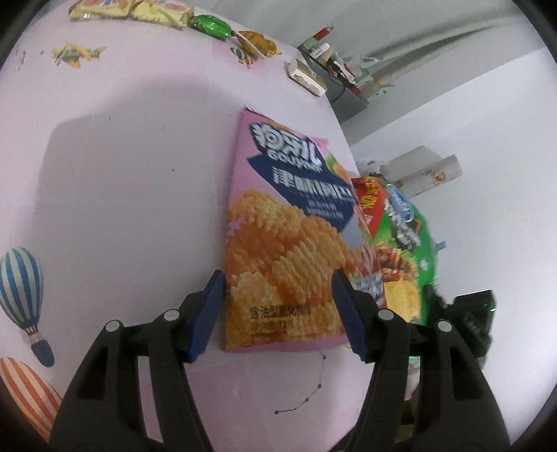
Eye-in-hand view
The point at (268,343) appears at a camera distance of 11.1 centimeters.
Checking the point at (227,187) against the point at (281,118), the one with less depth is the point at (227,187).
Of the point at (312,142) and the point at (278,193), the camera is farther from the point at (312,142).
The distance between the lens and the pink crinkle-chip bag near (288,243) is 13.9 centimeters.
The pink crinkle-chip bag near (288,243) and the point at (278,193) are 4.0 centimeters apart.
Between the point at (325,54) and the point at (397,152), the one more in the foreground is the point at (325,54).
